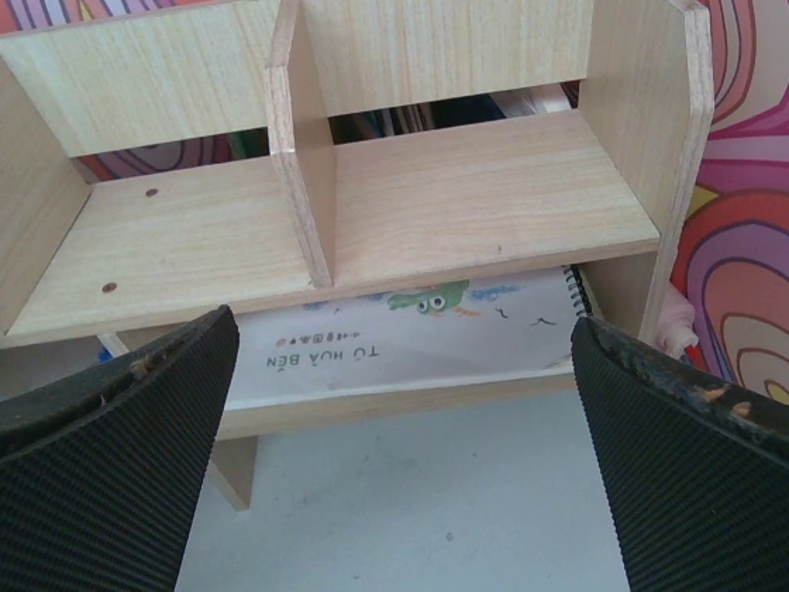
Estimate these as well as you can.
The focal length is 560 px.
What's the range from the camera to the spiral notebook located at x=462, y=331?
[a] 872 mm
[b] 410 mm
[c] 192 mm
[d] 90 mm
Answer:
b
Is the spiral notebook located at x=462, y=331 rightward of where the gripper currently is?
[a] Yes
[b] No
Answer:
a
